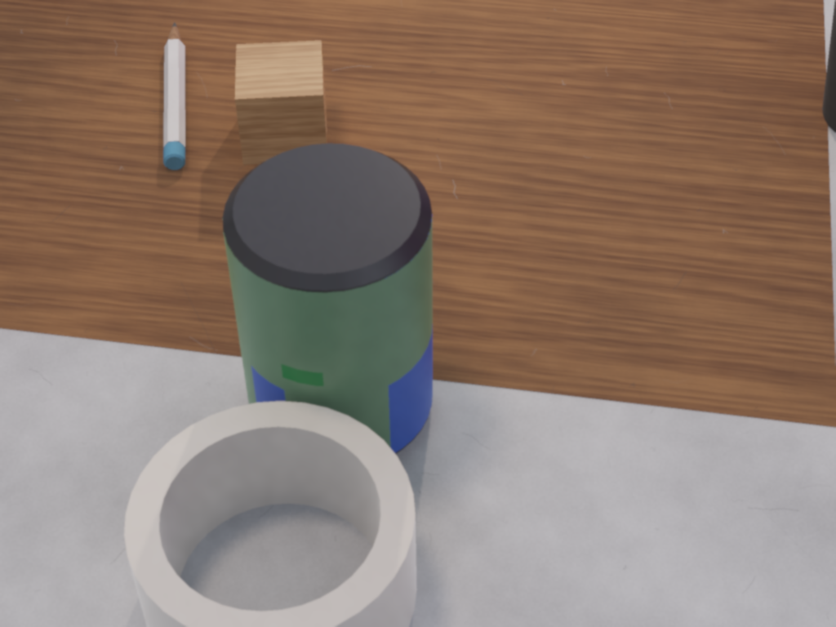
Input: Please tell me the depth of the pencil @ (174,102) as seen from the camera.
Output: 722 millimetres.
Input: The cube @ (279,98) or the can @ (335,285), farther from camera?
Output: The cube.
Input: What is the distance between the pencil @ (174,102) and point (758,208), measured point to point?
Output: 280 millimetres.
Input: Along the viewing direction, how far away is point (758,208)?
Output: 683 millimetres.
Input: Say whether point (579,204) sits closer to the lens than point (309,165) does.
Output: No.
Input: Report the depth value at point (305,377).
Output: 542 millimetres.
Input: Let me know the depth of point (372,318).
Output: 522 millimetres.
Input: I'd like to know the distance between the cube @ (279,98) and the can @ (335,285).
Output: 195 millimetres.
